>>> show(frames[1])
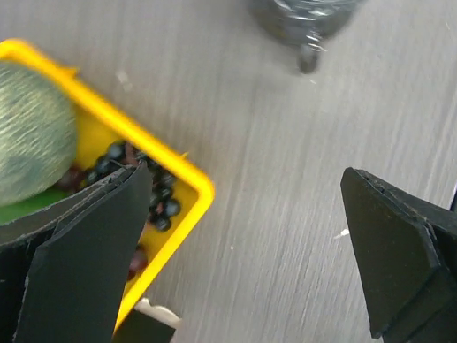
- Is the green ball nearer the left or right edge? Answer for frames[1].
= left
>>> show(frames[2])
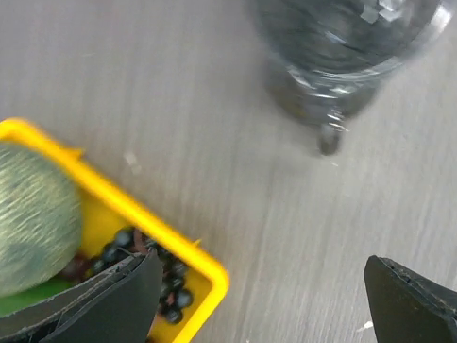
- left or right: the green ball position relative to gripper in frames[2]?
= left
